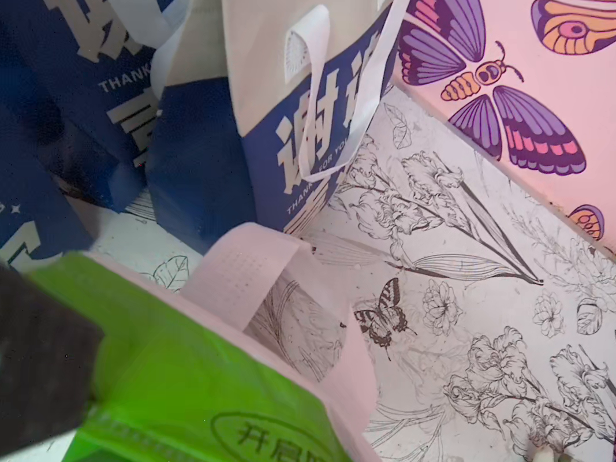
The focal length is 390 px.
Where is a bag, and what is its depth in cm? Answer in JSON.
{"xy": [268, 76], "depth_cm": 19.5}
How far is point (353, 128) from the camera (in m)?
0.321
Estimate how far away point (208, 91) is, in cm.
22.8
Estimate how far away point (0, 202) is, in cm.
22.5
